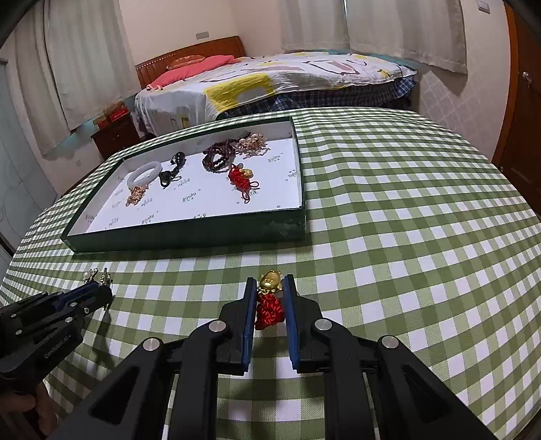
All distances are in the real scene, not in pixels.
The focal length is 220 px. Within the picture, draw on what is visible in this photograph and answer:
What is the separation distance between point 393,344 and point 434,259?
0.410 feet

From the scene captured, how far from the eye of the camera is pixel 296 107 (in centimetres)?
66.6

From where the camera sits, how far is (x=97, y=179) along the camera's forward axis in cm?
40.4

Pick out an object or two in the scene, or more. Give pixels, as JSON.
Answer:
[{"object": "red knotted cord", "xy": [269, 301]}]

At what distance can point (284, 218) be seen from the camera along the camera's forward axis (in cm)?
16.0

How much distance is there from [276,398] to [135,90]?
8.658 feet

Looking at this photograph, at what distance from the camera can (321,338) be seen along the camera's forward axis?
67 millimetres

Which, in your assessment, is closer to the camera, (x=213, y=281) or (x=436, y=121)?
(x=213, y=281)

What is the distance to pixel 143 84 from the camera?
5.760ft

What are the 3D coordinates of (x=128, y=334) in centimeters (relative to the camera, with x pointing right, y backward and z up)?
(-11.9, -13.4, -9.3)

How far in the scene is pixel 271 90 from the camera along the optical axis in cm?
59.4

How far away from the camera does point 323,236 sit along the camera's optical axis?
17.8 centimetres

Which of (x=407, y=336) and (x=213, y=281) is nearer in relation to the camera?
(x=407, y=336)

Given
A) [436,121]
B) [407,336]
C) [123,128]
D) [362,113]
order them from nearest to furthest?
[407,336]
[362,113]
[436,121]
[123,128]

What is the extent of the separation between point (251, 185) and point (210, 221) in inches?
3.51

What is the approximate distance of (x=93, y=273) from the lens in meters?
0.18

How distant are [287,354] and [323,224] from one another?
0.11 m

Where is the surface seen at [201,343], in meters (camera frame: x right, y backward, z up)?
(-0.023, -0.061, -0.040)
